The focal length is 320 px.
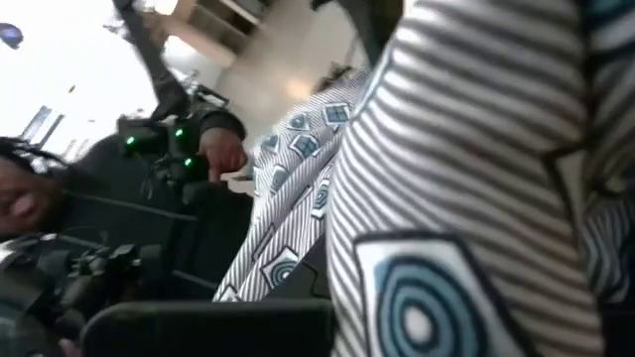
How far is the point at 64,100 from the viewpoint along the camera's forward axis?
3006 mm

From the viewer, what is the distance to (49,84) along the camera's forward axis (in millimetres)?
2964

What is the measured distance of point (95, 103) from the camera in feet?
10.133

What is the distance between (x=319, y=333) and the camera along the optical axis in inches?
1.40

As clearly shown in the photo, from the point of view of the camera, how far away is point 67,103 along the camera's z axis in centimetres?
301.2

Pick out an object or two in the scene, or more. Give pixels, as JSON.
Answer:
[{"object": "cloth", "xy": [476, 149]}]

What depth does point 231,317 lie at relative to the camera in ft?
0.115

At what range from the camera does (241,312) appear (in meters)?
0.035

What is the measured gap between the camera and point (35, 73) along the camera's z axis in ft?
9.615
